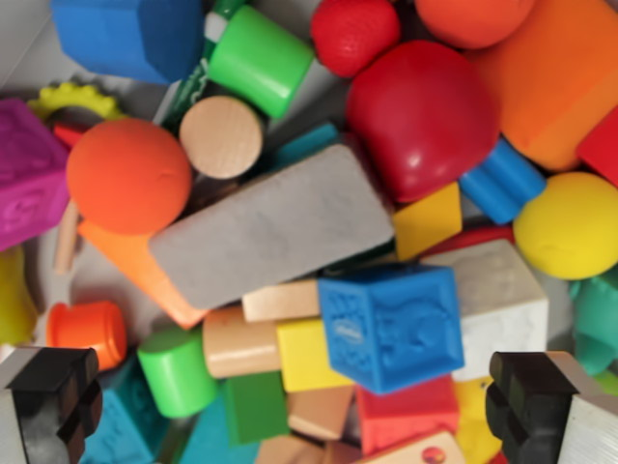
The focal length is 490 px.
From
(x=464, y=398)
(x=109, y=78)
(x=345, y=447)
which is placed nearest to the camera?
(x=109, y=78)

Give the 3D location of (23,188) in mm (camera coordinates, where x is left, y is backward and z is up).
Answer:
(144, -244, 22)

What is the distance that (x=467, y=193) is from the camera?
28.6 centimetres

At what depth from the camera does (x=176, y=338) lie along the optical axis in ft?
1.023

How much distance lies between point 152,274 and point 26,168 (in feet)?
0.296

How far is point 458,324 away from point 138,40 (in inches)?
8.21

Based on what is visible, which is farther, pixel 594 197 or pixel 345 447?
pixel 345 447

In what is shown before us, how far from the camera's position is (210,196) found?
0.297 meters

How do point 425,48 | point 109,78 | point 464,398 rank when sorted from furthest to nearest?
point 464,398
point 109,78
point 425,48

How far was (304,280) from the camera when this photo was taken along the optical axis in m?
0.285

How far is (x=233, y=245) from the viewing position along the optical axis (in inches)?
9.88

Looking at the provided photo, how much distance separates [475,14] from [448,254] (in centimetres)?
13.5

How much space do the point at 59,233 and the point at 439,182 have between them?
22.2 centimetres

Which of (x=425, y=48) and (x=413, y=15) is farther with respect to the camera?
(x=413, y=15)

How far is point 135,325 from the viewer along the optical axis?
33.3 cm

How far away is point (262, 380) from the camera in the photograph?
1.027 ft

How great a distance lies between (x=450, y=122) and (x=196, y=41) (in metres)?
0.140

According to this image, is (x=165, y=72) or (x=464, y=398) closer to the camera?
(x=165, y=72)

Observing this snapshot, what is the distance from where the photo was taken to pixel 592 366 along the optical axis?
298 mm

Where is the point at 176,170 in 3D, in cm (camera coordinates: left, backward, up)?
(7.0, -24.6, 3.1)

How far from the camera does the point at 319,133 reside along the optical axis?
0.250m

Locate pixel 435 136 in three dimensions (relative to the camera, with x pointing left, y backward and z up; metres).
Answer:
(-0.057, -0.234, 0.046)

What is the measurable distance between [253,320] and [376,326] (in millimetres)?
83
